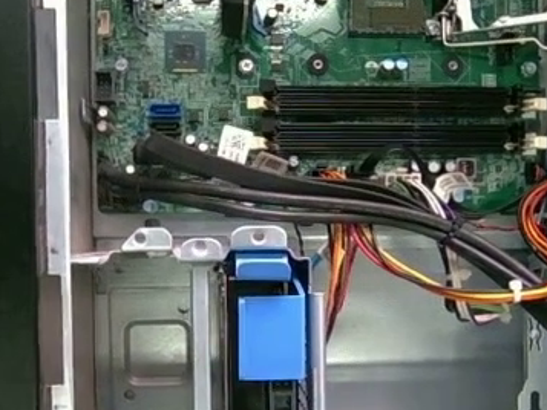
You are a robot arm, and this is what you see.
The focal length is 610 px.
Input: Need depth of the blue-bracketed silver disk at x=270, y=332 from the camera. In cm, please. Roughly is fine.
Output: around 19 cm
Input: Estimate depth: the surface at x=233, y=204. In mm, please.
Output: around 259 mm
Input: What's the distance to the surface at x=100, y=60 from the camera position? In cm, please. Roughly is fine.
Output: around 33 cm
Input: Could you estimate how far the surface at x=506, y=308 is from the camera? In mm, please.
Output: around 317 mm
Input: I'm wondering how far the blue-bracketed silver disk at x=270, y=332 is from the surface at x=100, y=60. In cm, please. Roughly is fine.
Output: around 20 cm
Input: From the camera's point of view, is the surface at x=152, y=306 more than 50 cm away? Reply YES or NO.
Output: NO
